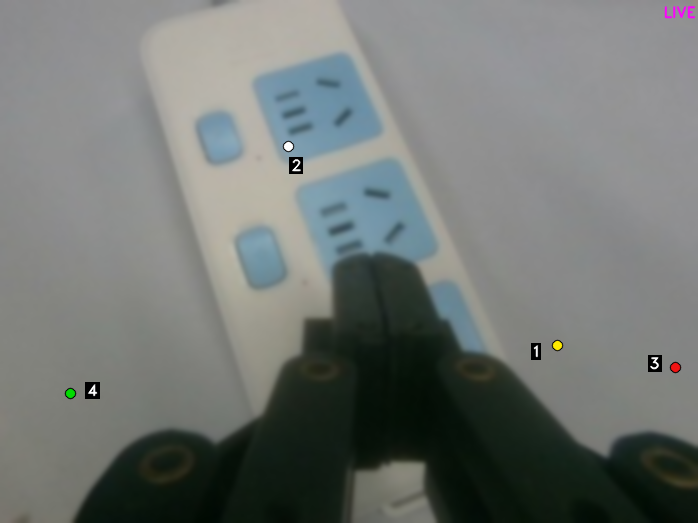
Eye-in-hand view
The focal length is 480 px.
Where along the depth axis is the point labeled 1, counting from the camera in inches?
6.6 in

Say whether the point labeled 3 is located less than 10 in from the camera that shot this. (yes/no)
yes

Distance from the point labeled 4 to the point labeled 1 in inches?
6.5 in

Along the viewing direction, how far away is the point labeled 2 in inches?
5.8 in

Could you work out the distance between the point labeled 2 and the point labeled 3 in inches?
6.0 in

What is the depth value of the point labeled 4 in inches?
5.9 in

